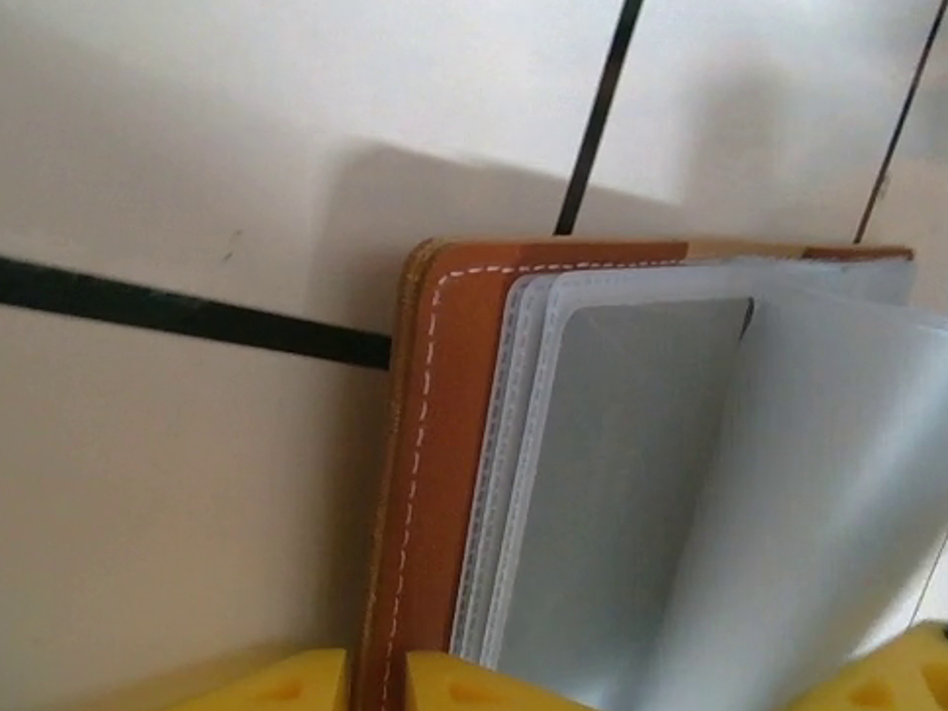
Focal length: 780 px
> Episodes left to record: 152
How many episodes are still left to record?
152 episodes
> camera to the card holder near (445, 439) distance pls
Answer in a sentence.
I'd estimate 8.7 cm.
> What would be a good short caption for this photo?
Open brown card holder on pale tiles
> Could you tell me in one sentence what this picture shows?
A brown, white-stitched holder with clear plastic sleeves lies open on pale tiles with dark gaps between them, with yellow gripper parts at the bottom edge.
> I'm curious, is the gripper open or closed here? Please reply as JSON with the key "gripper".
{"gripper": "open"}
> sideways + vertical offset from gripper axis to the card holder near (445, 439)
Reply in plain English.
Needs 0.7 cm right and 3.0 cm up to point at the card holder near (445, 439).
